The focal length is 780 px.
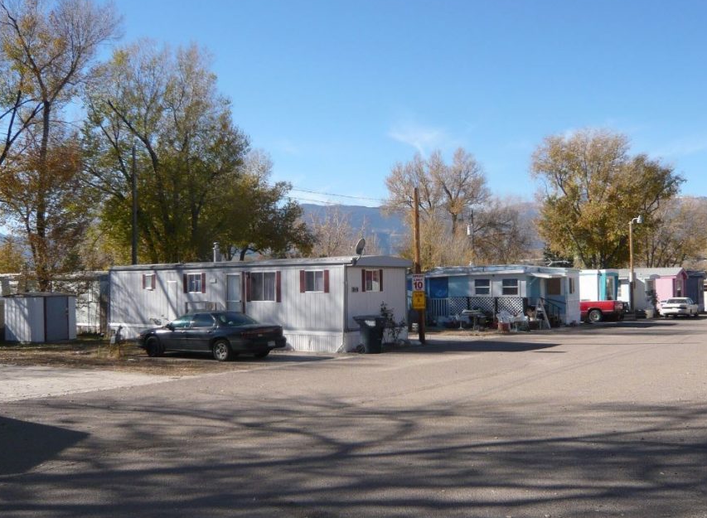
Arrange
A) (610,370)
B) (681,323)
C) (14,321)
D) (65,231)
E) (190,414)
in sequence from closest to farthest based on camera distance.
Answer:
(190,414) < (610,370) < (14,321) < (65,231) < (681,323)

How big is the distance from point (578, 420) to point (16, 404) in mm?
8949

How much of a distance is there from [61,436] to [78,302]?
2472 cm

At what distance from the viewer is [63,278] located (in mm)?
32272

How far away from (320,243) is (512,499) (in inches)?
2126

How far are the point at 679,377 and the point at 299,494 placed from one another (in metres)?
10.2

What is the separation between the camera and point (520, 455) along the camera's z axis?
321 inches

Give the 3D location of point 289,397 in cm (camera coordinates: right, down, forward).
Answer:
(-109, 237, 1335)

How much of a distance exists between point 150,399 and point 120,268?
616 inches

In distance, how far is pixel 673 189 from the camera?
189 ft

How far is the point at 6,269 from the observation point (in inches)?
1435

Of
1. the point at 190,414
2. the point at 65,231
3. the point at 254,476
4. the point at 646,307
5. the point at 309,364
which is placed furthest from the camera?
the point at 646,307

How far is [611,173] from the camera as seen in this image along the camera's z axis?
55184 millimetres

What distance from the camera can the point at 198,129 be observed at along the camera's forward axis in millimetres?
39369

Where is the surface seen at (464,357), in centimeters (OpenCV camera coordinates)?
(292, 260, 2051)

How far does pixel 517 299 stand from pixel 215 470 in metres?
28.5

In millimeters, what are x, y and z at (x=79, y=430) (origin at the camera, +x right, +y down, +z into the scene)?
(-3653, 2293, 10472)

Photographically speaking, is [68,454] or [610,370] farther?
[610,370]

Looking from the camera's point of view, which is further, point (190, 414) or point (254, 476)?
point (190, 414)

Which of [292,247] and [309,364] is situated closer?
[309,364]

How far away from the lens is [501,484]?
7.01 m

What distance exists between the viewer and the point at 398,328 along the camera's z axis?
82.5ft

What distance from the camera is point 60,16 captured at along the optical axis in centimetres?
3373
